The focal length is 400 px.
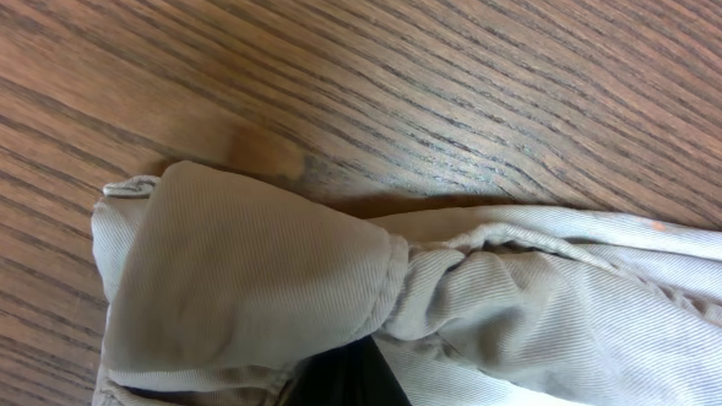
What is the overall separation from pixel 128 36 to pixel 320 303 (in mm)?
85

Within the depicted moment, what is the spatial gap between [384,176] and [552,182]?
0.050 metres

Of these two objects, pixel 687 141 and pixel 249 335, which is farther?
pixel 687 141

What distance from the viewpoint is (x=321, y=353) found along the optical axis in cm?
7.7

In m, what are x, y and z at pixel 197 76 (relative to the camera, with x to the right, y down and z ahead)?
(-0.043, -0.034, 0.105)

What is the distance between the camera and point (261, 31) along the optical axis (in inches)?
4.14

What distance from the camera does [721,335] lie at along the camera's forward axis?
0.383ft

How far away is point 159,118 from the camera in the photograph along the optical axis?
105mm

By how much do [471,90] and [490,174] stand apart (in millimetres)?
25

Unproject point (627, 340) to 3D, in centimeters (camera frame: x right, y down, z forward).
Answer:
(7.5, 3.9, 11.2)

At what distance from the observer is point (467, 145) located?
0.374ft

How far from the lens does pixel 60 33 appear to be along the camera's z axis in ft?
0.330

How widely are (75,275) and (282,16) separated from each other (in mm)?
91

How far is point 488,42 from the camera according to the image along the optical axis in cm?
11.1

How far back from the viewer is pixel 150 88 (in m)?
0.104

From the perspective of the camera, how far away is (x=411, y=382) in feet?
0.366

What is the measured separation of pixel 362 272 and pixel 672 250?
98mm

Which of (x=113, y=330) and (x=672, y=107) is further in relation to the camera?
(x=672, y=107)

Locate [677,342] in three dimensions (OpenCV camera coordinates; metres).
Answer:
(0.091, 0.040, 0.115)

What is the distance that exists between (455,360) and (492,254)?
0.102 feet
